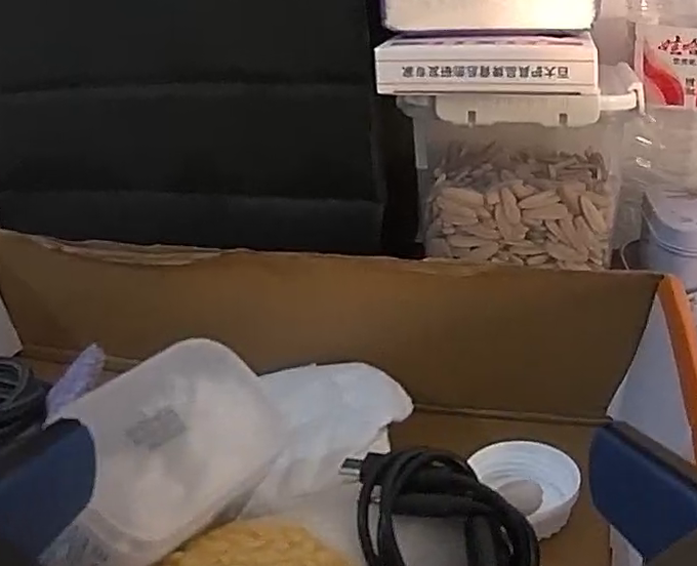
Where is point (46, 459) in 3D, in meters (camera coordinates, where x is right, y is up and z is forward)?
(-0.046, -0.027, 0.108)

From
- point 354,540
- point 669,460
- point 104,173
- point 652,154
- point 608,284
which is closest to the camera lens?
point 669,460

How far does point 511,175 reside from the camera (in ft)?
1.214

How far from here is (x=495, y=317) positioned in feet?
0.979

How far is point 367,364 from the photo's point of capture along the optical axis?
0.323m

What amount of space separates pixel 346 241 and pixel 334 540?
0.801ft

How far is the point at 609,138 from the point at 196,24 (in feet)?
0.728

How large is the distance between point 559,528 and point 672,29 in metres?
0.289

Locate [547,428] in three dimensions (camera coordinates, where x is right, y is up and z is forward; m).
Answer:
(0.083, -0.061, 0.306)

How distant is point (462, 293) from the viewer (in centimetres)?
29.8

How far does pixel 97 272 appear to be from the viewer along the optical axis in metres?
0.344

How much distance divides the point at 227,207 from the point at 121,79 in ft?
0.317

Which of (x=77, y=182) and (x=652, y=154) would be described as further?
(x=77, y=182)

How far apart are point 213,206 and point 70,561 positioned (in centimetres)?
28.1

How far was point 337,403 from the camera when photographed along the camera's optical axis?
0.275 meters

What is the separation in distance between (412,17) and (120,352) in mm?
211

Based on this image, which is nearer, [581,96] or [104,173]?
[581,96]

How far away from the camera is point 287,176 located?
0.405 m

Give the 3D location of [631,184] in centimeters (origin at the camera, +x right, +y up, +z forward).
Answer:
(15.4, 5.3, 39.2)

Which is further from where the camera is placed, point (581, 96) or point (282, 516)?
point (581, 96)

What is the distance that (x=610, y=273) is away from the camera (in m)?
0.279

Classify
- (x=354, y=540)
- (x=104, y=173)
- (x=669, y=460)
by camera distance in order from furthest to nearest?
1. (x=104, y=173)
2. (x=354, y=540)
3. (x=669, y=460)

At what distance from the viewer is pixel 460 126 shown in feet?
1.191
